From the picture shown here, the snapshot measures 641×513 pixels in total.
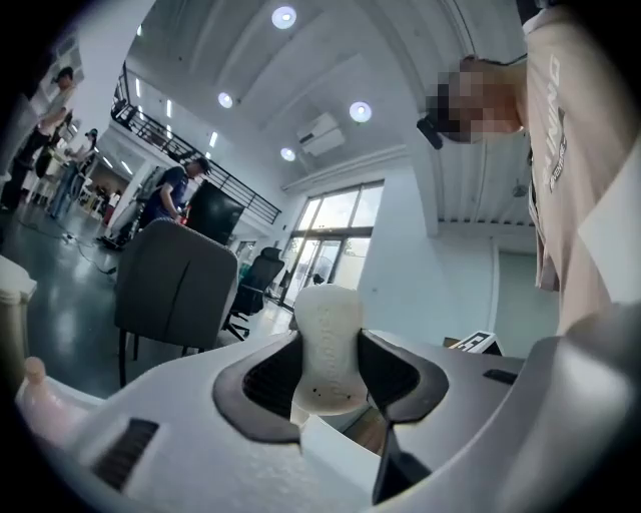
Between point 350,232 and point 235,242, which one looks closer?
point 350,232

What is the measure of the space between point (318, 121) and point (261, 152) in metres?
2.738

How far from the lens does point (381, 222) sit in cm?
308.4

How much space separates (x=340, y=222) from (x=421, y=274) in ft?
8.679

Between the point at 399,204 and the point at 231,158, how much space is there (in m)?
5.697

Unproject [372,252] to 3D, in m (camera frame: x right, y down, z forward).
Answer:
(0.955, -0.068, 2.942)

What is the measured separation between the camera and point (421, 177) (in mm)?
1439

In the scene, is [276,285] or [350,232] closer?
[350,232]

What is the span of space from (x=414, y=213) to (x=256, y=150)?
576.6cm

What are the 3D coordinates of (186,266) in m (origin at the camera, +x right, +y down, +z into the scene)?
(-0.406, 0.029, 0.355)

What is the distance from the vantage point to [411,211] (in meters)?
2.725

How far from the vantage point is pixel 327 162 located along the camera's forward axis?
5.003m

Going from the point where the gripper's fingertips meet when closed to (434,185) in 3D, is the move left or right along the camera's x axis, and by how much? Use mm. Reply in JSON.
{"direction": "right", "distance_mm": 1290}

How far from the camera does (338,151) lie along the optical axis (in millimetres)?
4441

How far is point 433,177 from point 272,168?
590.8cm

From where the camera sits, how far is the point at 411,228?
2607mm

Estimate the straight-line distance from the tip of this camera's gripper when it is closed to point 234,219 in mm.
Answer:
1207

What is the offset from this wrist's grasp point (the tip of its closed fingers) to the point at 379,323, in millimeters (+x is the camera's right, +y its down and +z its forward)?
(901, 1060, 2202)

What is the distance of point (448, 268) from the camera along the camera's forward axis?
1.972m

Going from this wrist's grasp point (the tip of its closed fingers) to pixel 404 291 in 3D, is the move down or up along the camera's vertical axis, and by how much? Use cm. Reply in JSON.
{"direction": "down", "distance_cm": 52.0}

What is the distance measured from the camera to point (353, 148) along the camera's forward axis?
13.665 feet

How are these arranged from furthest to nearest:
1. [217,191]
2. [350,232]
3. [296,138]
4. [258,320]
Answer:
[296,138], [350,232], [258,320], [217,191]

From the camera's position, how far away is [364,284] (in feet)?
9.128

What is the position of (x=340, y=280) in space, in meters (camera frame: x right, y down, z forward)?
(0.368, 0.558, 3.501)

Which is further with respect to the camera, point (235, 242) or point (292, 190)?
point (235, 242)

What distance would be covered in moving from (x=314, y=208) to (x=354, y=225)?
203.8 centimetres

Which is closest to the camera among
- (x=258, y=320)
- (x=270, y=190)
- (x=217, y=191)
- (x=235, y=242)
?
(x=217, y=191)
